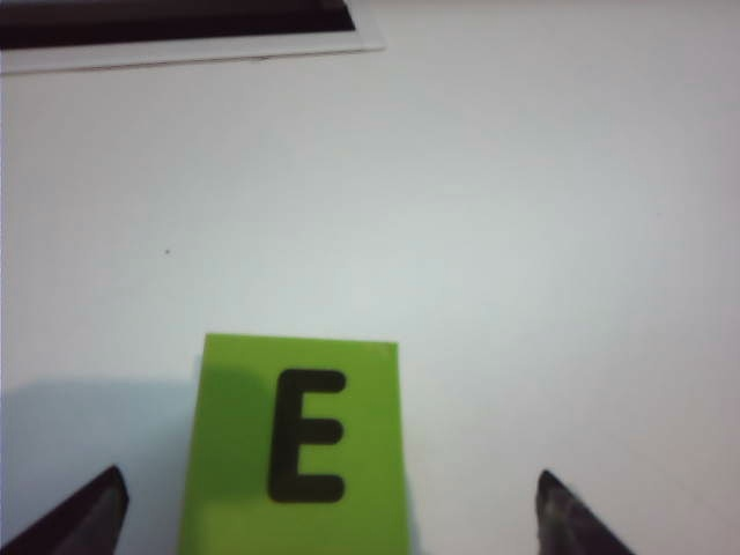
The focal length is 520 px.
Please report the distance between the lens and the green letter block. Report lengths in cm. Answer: 12.1 cm
